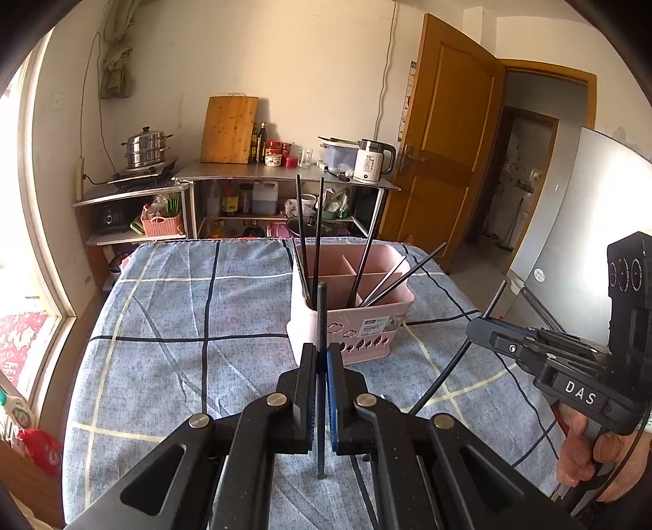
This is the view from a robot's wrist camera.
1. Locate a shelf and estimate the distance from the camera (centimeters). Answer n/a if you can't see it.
<285, 175>, 117.6 cm
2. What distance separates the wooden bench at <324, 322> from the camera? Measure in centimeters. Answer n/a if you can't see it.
n/a
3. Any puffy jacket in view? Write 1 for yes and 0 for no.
0
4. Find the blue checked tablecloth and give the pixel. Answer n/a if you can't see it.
<171, 310>
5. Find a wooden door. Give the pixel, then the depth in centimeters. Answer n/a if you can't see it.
<444, 135>, 123.9 cm
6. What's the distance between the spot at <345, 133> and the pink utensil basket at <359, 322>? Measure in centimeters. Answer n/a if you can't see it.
157.3 cm
